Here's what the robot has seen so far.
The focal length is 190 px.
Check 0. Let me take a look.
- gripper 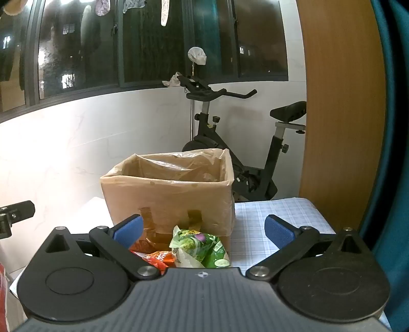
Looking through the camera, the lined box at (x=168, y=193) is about 37 cm away.
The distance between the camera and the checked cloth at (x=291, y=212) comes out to 59 cm.
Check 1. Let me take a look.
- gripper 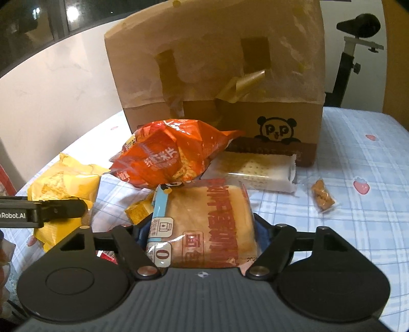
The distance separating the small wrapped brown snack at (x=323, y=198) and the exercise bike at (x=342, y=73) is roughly 86 cm.
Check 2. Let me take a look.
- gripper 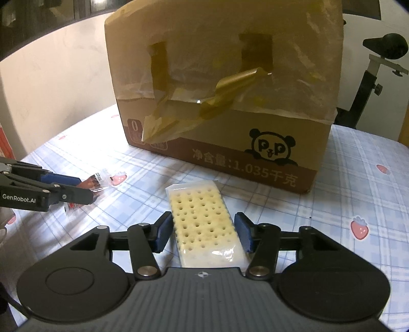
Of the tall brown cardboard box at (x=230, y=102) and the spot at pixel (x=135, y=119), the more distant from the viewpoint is the spot at pixel (x=135, y=119).
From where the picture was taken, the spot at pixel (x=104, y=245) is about 7 cm away.
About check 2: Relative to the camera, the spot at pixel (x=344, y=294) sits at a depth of 3 cm.
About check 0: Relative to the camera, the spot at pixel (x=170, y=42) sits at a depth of 153 cm.
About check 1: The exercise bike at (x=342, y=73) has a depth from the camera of 64 cm.
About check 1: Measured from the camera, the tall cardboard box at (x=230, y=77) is 19 cm away.
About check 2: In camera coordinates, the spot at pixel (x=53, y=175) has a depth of 18 cm.
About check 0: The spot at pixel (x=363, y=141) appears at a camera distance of 47 cm.
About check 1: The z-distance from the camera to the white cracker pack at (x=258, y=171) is 20 cm.
